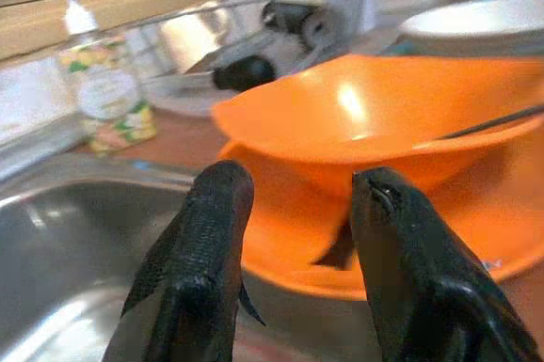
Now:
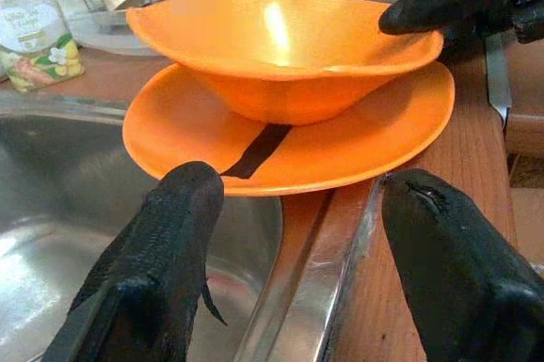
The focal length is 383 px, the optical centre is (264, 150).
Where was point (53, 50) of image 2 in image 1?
[130, 115]
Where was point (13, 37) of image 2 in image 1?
[96, 105]
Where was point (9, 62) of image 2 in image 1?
[92, 128]
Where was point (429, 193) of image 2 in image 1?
on the gripper
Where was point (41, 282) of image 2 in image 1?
hidden
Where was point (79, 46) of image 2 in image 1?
[152, 110]
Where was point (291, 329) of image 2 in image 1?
out of view
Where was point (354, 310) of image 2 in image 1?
out of view
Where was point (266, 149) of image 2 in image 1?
hidden
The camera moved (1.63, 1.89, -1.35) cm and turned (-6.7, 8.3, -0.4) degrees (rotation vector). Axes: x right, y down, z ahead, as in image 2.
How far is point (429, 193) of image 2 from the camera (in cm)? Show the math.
Same point in image 1: it moves with the camera, so can't triangulate
Estimated depth ≈ 8.2 cm
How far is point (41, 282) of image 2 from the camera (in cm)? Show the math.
Same point in image 1: hidden, so can't triangulate
Estimated depth ≈ 37.4 cm
